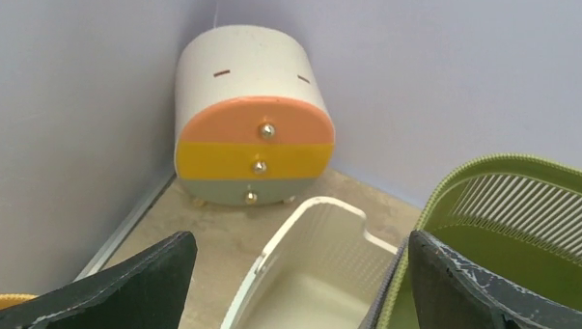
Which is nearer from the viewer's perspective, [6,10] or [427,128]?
[6,10]

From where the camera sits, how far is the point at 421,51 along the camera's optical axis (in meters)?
0.63

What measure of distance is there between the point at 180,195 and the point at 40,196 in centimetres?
24.2

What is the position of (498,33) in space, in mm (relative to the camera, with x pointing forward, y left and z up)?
(573, -298, 188)

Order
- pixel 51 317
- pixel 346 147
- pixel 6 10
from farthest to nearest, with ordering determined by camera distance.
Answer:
1. pixel 346 147
2. pixel 6 10
3. pixel 51 317

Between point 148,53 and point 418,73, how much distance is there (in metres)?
0.40

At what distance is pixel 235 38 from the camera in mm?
617

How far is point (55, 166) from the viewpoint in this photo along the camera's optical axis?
49.8cm

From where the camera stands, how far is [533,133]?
0.65m

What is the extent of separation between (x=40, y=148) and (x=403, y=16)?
0.50 m

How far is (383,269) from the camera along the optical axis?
542 mm

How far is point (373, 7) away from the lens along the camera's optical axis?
0.62 metres

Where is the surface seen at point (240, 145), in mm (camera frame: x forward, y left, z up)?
(578, 67, 26)

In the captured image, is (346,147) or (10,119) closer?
(10,119)

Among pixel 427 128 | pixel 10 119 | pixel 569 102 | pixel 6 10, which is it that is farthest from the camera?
pixel 427 128

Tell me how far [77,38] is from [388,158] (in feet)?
1.77

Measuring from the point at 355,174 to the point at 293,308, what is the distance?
0.31 metres

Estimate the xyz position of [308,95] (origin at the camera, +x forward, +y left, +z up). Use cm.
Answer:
(57.1, -2.5, 9.4)

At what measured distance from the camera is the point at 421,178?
0.78 metres

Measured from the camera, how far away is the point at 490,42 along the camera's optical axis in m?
0.58

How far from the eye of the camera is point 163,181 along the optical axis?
2.408 ft

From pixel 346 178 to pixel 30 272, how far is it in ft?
1.74
